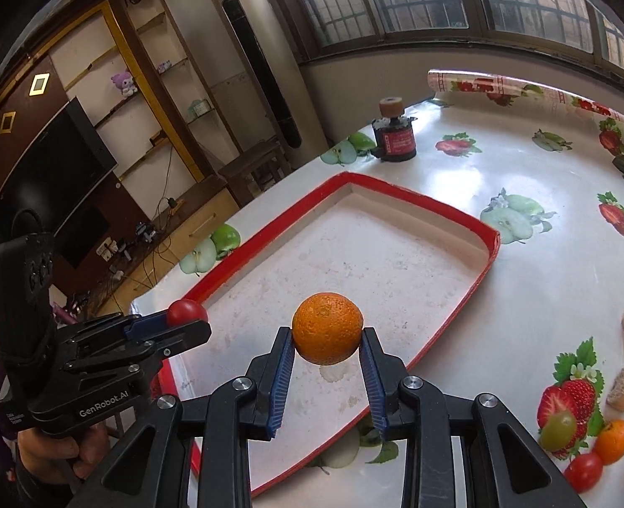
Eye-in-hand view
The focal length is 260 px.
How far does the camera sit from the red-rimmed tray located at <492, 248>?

The red-rimmed tray located at <492, 248> is at a depth of 17.4 cm.

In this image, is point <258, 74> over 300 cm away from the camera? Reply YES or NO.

NO

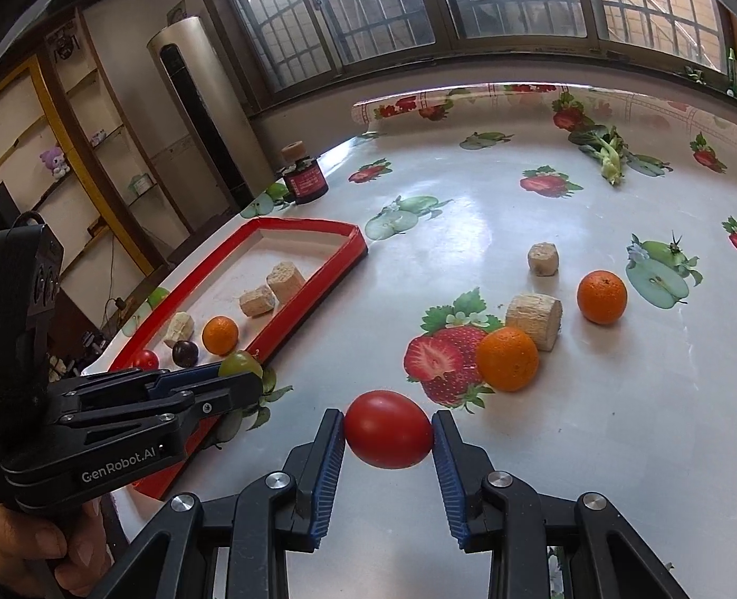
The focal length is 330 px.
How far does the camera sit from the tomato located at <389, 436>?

The tomato located at <389, 436> is at a depth of 10.4 cm.

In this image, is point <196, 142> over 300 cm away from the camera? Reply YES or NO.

NO

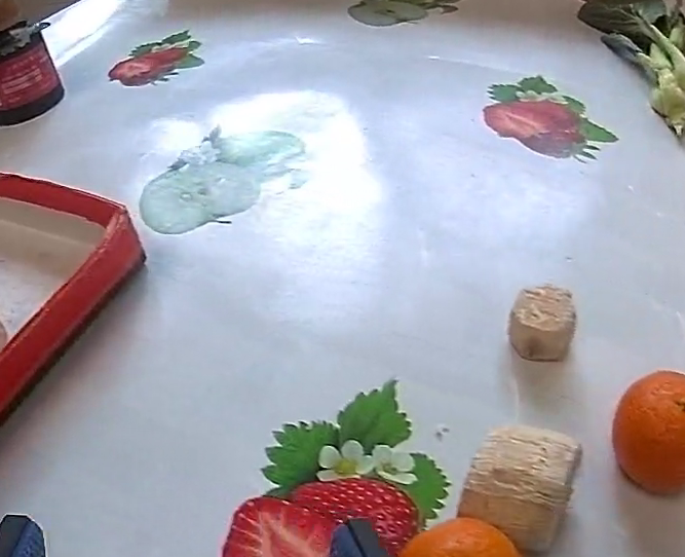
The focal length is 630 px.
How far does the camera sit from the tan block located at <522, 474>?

The tan block located at <522, 474> is at a depth of 15.3 cm.

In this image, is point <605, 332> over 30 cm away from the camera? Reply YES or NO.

NO

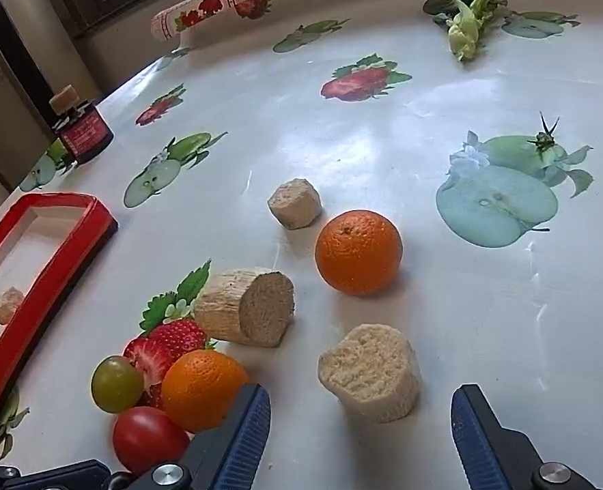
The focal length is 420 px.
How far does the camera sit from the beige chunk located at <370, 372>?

The beige chunk located at <370, 372> is at a depth of 12.3 cm.

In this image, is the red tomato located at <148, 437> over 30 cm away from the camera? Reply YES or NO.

NO

